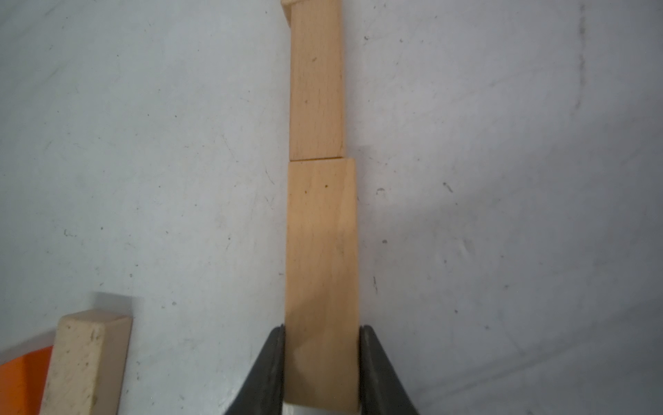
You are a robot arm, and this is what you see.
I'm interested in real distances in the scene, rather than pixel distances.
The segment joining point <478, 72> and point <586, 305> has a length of 94 millimetres.
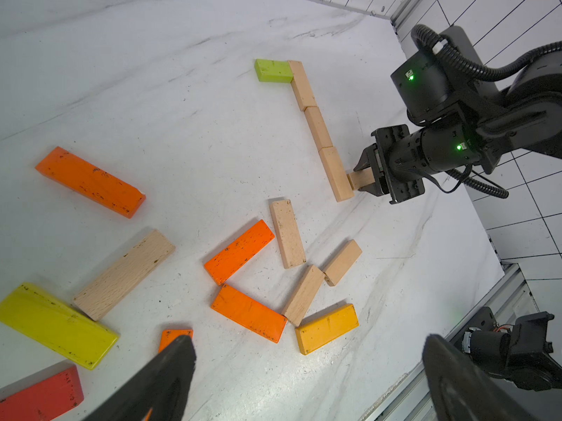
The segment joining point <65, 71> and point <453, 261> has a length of 677 millimetres.
